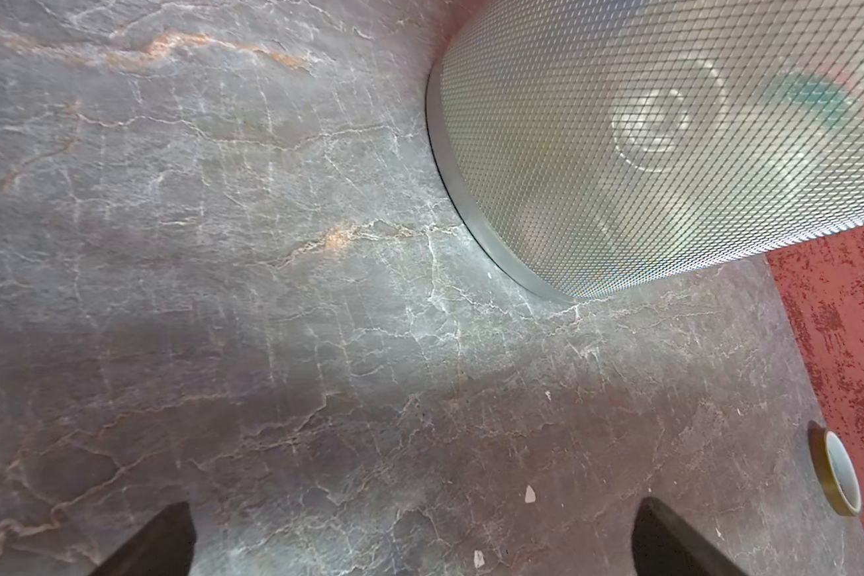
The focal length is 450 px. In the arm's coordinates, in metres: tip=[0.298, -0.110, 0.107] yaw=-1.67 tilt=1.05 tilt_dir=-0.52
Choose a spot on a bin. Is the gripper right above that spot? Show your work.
Bin: at (675, 118)
Where the gripper would land: (256, 519)
Offset right in the picture ~ 0.124 m
Offset up in the picture ~ 0.148 m
Picture right, in the arm's axes = (cos(yaw), sin(yaw)) = (cos(-1.67), sin(-1.67)) = (-0.099, -0.995)
Picture up, in the arm's axes = (-sin(yaw), cos(yaw)) = (0.995, -0.099)
Move = offset right * picture right + offset up * picture up = 0.124 * (-0.099, -0.995) + 0.148 * (0.995, -0.099) = (0.135, -0.138) m
Target = tip + move = (0.298, -0.110) + (0.135, -0.138) = (0.433, -0.248) m
Length of the move = sqrt(0.135**2 + (-0.138)**2) = 0.193 m
Lined up (within 0.02 m)? 0.193 >= 0.02, so no
